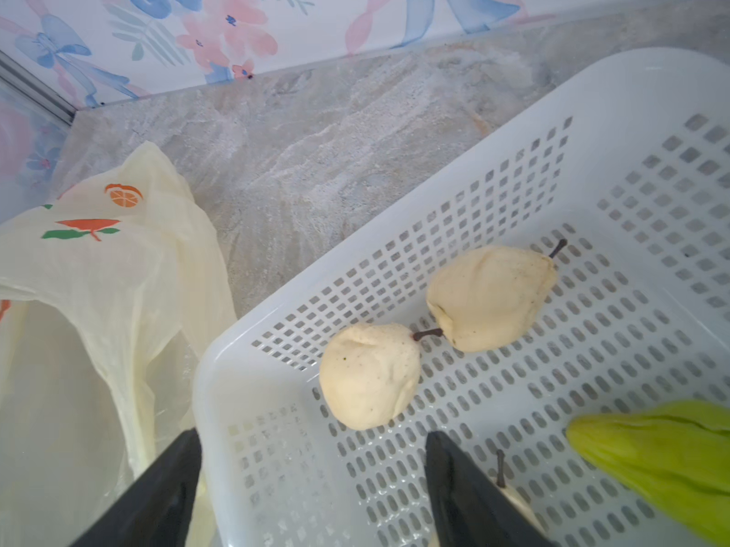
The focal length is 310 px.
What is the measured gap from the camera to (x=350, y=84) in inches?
15.00

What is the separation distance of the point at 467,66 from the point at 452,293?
256 mm

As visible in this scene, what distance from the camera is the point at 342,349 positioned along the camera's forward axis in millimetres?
226

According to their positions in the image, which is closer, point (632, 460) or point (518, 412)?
point (632, 460)

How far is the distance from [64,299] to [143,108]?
1.430ft

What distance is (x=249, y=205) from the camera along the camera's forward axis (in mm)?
362

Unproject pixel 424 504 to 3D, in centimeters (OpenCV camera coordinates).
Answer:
(4.3, 16.7, 24.7)

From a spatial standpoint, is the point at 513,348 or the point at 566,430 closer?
the point at 566,430

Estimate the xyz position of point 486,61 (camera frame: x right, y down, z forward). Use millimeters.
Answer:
(125, -211, 351)

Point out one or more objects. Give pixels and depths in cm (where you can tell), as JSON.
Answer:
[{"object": "white perforated basket", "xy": [420, 213], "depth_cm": 21.4}, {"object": "bag", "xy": [41, 332]}]

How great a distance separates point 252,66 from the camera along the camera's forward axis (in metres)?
0.43

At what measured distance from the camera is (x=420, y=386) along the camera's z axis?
273 millimetres

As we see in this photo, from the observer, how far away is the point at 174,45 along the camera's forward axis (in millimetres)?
407

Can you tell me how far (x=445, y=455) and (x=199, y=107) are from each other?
52.0 centimetres

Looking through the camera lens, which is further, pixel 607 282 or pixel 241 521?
pixel 607 282

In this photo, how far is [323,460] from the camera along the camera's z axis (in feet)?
0.84

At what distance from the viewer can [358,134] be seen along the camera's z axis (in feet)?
1.17

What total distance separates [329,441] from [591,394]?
0.673 feet
